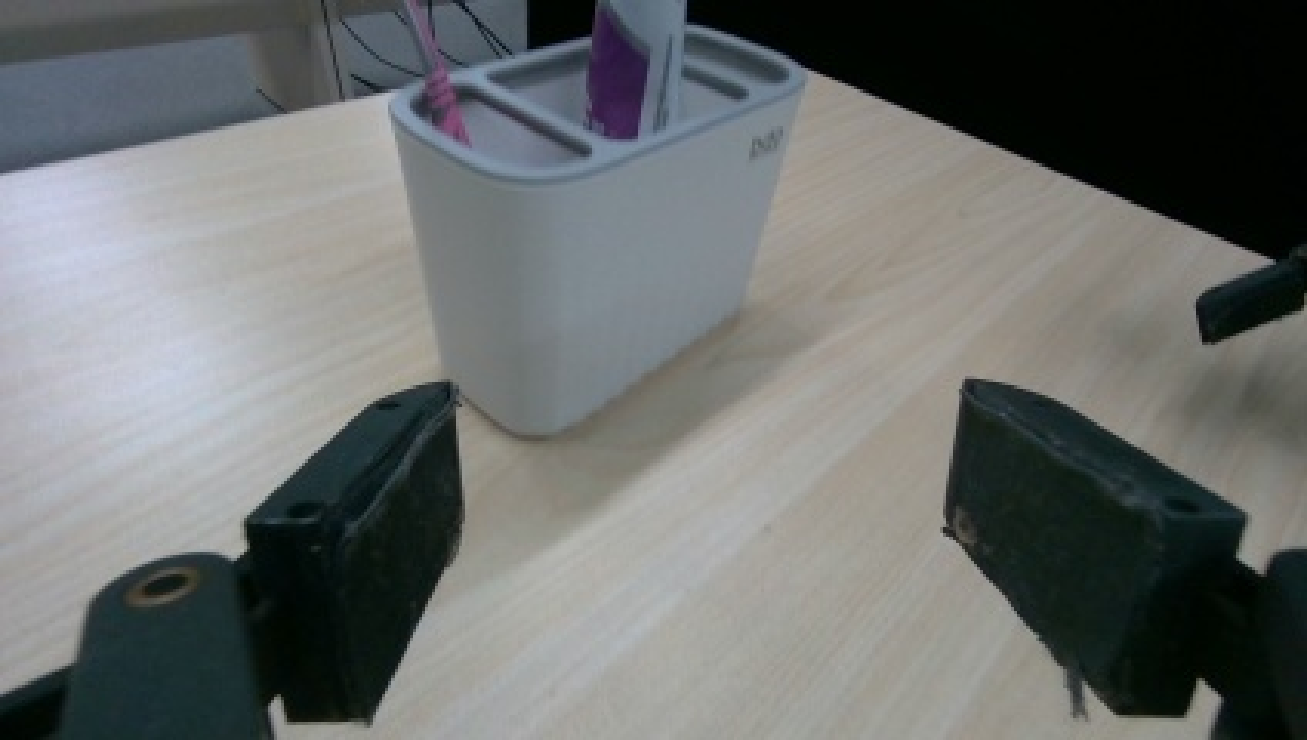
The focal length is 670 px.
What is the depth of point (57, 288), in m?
0.290
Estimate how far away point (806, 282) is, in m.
0.353
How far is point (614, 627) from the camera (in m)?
0.207
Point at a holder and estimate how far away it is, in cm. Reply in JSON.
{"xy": [596, 217], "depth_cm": 19.6}
